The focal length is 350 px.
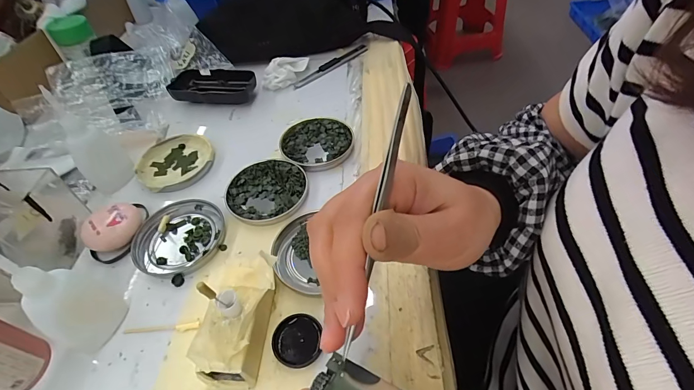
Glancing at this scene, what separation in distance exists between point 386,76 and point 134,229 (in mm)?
338

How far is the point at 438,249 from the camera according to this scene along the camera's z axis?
171mm

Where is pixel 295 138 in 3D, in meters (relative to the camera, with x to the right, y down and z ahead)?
(-0.057, -0.063, 0.392)

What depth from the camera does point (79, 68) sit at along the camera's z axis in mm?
464

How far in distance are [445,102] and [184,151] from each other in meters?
1.699

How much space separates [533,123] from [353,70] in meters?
0.251

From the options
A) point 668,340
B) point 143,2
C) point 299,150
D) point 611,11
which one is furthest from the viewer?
point 611,11

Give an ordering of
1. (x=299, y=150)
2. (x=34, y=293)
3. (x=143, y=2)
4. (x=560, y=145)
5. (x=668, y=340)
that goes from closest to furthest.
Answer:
(x=668, y=340), (x=34, y=293), (x=560, y=145), (x=299, y=150), (x=143, y=2)

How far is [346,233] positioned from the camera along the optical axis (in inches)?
6.06

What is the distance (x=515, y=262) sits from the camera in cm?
23.7

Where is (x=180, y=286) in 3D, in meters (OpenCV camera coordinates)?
(-0.137, 0.075, 0.290)

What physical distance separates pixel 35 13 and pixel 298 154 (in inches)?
17.19

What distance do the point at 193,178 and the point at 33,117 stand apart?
0.915 ft

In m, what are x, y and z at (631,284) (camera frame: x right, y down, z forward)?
(0.133, 0.042, 0.165)

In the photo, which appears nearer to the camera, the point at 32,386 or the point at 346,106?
the point at 32,386

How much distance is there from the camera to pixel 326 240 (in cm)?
16.6

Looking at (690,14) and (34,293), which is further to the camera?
(34,293)

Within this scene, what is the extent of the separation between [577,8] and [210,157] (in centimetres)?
251.7

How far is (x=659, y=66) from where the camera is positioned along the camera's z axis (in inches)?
7.39

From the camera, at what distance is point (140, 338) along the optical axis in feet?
0.867

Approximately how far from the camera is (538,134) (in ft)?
1.021

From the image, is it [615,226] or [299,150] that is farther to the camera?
[299,150]

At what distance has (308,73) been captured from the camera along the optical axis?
48.2 centimetres
